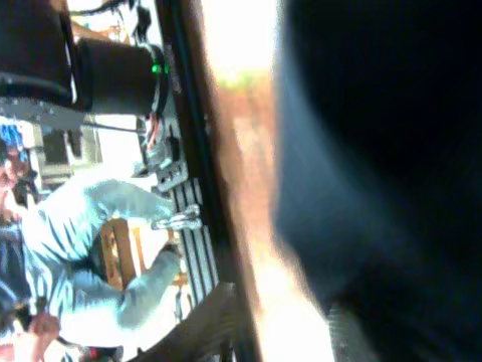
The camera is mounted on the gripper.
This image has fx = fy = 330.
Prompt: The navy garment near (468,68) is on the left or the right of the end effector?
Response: right

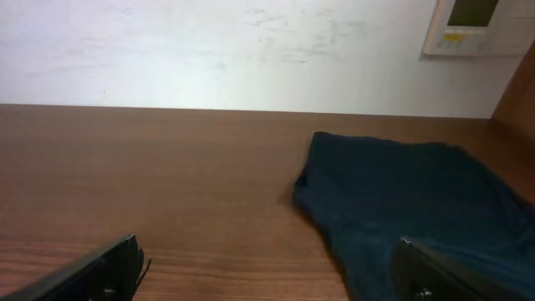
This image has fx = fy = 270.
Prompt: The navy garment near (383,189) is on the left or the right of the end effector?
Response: right

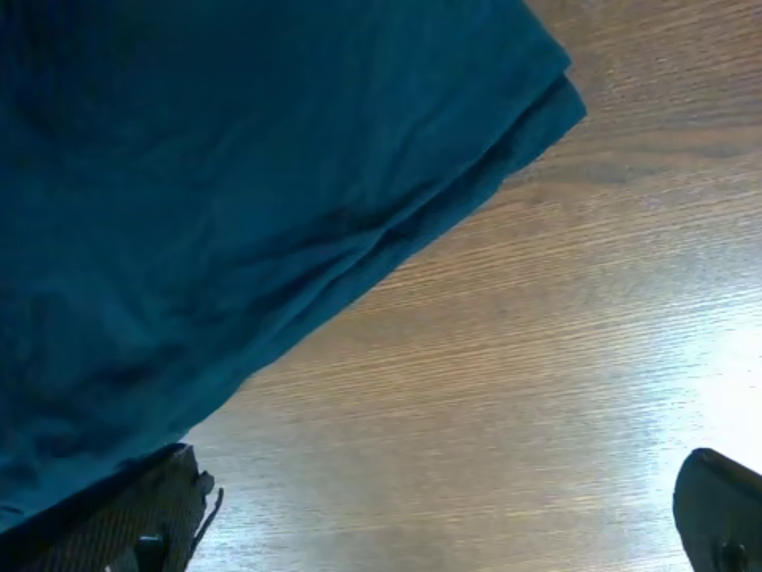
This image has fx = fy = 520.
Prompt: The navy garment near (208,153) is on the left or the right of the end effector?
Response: left

